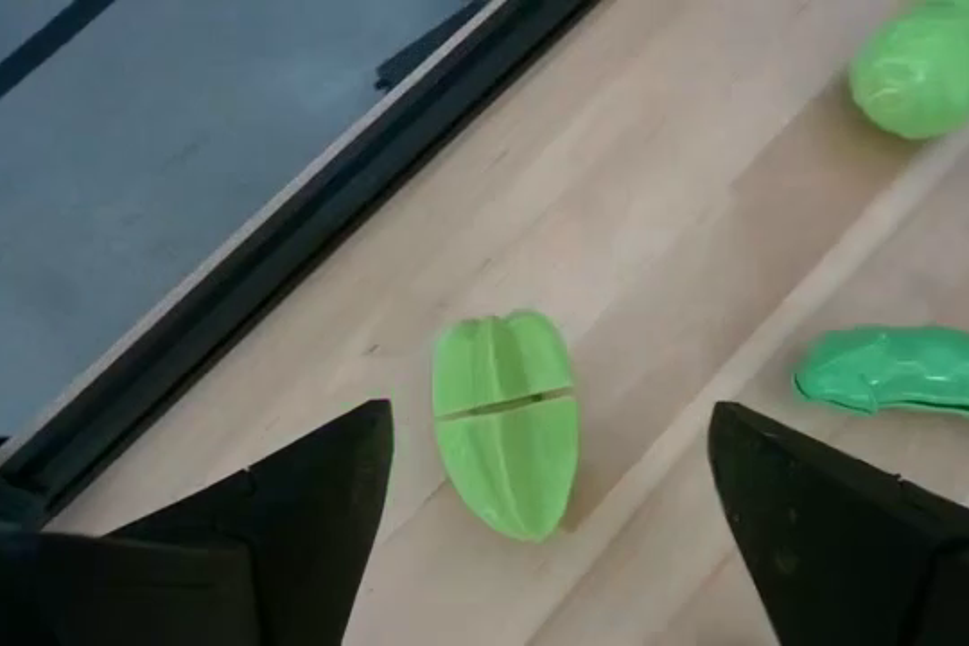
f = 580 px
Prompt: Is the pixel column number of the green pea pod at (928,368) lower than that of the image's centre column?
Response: no

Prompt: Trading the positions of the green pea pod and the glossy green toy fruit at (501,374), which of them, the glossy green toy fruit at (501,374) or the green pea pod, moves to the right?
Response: the glossy green toy fruit

